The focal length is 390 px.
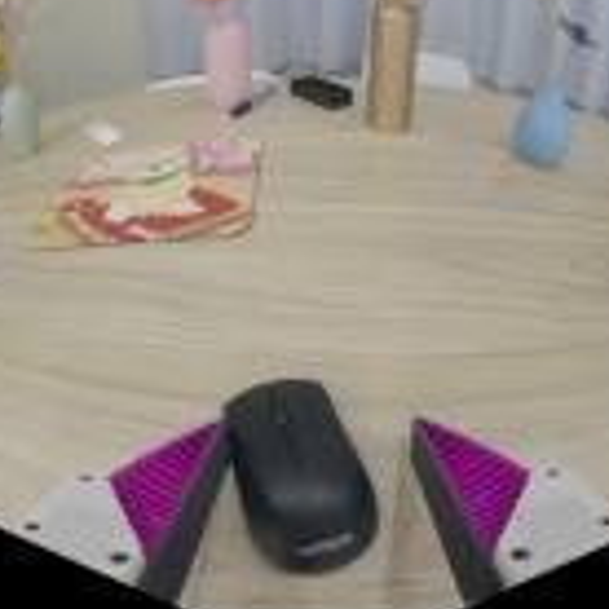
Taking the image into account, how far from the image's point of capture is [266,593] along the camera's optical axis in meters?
0.144

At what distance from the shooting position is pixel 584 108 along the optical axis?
983 millimetres

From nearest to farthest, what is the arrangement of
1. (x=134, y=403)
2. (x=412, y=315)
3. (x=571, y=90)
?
(x=134, y=403) → (x=412, y=315) → (x=571, y=90)

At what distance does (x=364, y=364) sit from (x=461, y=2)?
116.8 cm

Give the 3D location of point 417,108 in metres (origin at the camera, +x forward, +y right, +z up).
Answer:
(0.577, 0.190, 0.333)

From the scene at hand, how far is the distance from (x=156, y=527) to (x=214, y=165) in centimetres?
40.1

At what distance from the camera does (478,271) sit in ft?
0.968

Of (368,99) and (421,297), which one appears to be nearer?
(421,297)

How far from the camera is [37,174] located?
450mm

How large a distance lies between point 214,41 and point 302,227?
14.92 inches

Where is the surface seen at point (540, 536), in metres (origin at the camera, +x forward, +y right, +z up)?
(0.066, 0.055, -0.057)

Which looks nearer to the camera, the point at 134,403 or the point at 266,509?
the point at 266,509

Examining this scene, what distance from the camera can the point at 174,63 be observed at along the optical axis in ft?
3.214

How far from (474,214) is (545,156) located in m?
0.191

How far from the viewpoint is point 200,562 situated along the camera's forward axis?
0.154 meters

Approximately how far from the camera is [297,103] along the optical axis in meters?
0.579

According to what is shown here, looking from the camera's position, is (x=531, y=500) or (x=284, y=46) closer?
(x=531, y=500)

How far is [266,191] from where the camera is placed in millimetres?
378

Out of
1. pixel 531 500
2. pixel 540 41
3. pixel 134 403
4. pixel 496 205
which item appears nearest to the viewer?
pixel 531 500

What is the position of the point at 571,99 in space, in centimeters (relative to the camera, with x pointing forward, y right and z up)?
(101.0, 98.0, 74.4)

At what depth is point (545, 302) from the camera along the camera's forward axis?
26.9 centimetres

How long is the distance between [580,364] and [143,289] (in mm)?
336

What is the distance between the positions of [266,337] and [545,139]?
0.432 meters
